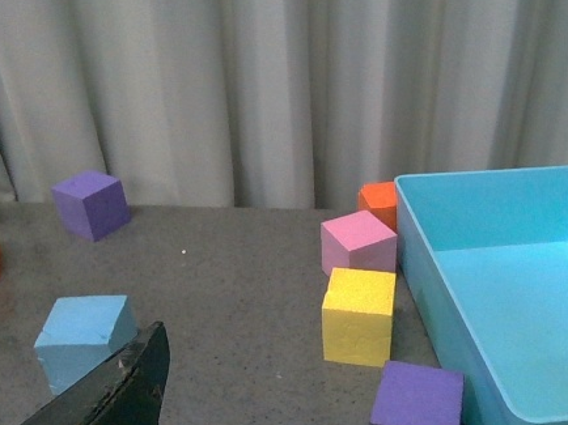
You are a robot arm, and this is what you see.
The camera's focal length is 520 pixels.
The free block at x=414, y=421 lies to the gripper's right.
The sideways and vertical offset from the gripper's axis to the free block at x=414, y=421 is 0.047 metres right and 0.216 metres down.
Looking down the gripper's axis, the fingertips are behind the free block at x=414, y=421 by 0.153 metres.
